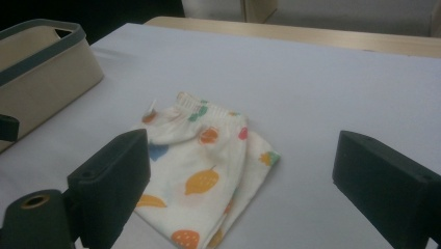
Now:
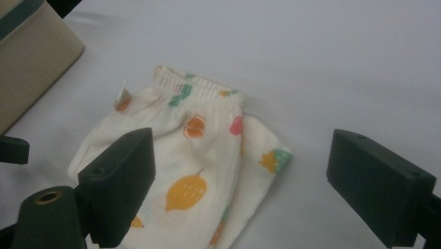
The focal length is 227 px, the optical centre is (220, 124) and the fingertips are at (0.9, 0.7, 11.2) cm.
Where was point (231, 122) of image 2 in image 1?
[239, 131]
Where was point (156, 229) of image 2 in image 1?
[178, 207]
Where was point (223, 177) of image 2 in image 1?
[232, 170]
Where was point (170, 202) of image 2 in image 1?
[188, 189]
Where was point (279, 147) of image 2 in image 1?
[272, 150]
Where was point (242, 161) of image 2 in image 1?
[246, 159]
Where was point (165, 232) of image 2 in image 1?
[186, 209]
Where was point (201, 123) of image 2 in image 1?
[214, 133]
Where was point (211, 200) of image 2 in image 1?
[223, 186]
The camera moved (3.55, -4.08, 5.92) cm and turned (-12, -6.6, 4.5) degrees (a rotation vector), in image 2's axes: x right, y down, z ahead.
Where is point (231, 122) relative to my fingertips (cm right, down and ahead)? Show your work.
In image 1: (239, 131)
Lens distortion: small
Without the rotation = (239, 131) rotated by (12, 6.6, -4.5) degrees = (265, 80)
Shift in y = 80 - 122 = -42 px
Pixels from centre = 80 - 124 = -44 px
Depth = (focal length * move down - pixels from centre * move ahead) / shift = (227 * (-4.08) - (-44) * 5.92) / (-42) = (-926.16 - (-260.48)) / (-42) = -665.68 / (-42) = 15.8 cm
Right of the camera = (x - centre x) * depth / focal length = (231 - 220) * 15.8 / 227 = 0.8 cm
Down from the camera = (y - centre y) * depth / focal length = (122 - 124) * 15.8 / 227 = -0.1 cm
From the fingertips = (right, down, depth) - fingertips = (0.8, -0.1, 15.8) - (0.9, 0.7, 11.2) = (-0.1, -0.8, 4.6) cm
Is that point where the fingertips would close? no
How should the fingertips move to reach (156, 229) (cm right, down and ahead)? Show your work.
In image 1: (178, 207)
Lens distortion: small
Without the rotation = (178, 207) rotated by (12, 6.6, -4.5) degrees = (211, 157)
Shift in y = 157 - 229 = -72 px
Pixels from centre = 157 - 124 = 33 px
Depth = (focal length * move down - pixels from centre * move ahead) / shift = (227 * (-4.08) - 33 * 5.92) / (-72) = (-926.16 - 195.36) / (-72) = -1121.52 / (-72) = 15.6 cm
Right of the camera = (x - centre x) * depth / focal length = (156 - 220) * 15.6 / 227 = -4.4 cm
Down from the camera = (y - centre y) * depth / focal length = (229 - 124) * 15.6 / 227 = 7.2 cm
From the fingertips = (right, down, depth) - fingertips = (-4.4, 7.2, 15.6) - (0.9, 0.7, 11.2) = (-5.3, 6.5, 4.4) cm
Is that point where the fingertips would close? no
